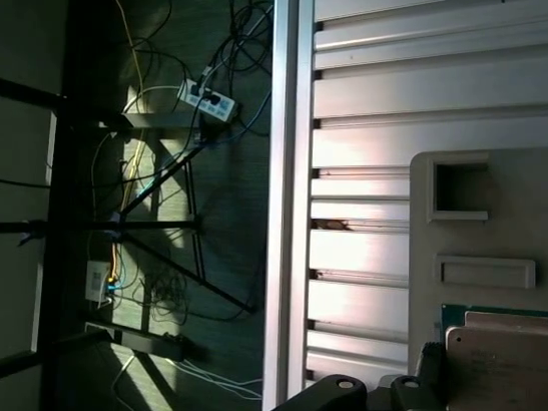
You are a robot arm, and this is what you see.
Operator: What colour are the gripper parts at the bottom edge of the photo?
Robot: Black
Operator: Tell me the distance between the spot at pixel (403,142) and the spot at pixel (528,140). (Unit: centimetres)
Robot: 8.4 centimeters
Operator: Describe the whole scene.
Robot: A ridged silver metal work surface fills the right side, with a grey piece that has rectangular recesses and a flat metal square with a green edge near the lower right corner. On the left, a dark green floor holds a white power strip, tangled cables and black metal bars. Black gripper parts show at the bottom edge.
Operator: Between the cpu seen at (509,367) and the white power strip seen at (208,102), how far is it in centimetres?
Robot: 119.8 centimeters
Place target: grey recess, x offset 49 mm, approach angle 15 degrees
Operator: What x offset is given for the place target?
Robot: The x offset given is 49 mm.
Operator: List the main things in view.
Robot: Ridged metal surface, grey recessed piece, flat metal square, black gripper parts, power strip, cables, black bars
